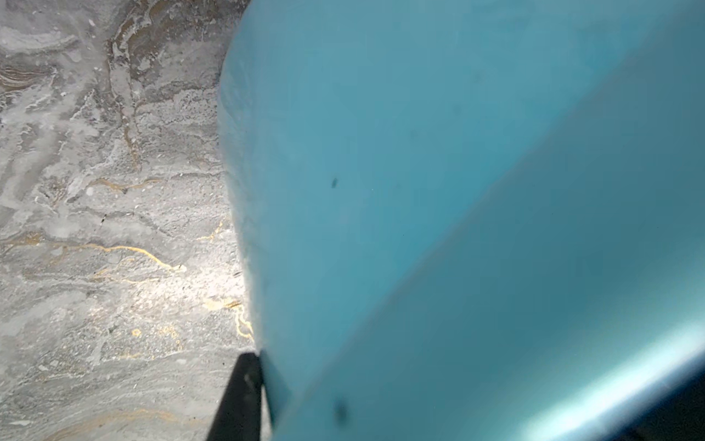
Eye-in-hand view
Quick one: depth of the spot at pixel (195, 206) (centimeters)? Roughly is fine. Answer in JSON. Answer: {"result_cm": 24}
What distance separates the spot at pixel (259, 410) from the spot at pixel (66, 403) (centimeters)? Roughly is fine. Answer in JSON. Answer: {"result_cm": 25}
depth of the spot at pixel (157, 28)
[centimeters] Roughly is fine. Answer in JSON. Answer: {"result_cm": 20}
What distance is the spot at pixel (259, 410) from the camera at (centimeters)? Roughly is fine. Answer in JSON. Answer: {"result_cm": 8}
Compute the depth of the spot at pixel (66, 403) in camera coordinates. [centimeters] Roughly is fine. Answer in JSON. Answer: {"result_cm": 23}
So how far away from us is the spot at pixel (13, 86) in this picture (centimeters)? Roughly is fine. Answer in JSON. Answer: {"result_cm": 17}
